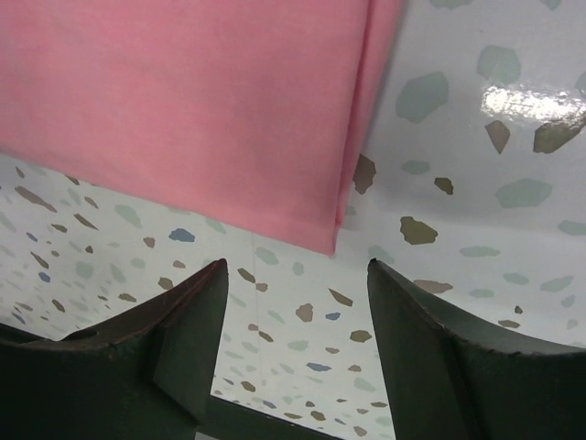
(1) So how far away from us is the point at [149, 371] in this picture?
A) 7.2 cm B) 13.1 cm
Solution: A
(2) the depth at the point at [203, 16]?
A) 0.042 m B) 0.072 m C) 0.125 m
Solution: C
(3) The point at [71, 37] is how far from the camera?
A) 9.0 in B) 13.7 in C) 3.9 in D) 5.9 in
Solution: D
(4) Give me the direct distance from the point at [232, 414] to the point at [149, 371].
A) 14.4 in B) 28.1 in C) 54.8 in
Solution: A
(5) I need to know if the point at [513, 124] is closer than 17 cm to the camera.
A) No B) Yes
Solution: B
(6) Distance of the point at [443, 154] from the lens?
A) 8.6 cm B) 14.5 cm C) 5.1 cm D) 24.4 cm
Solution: B
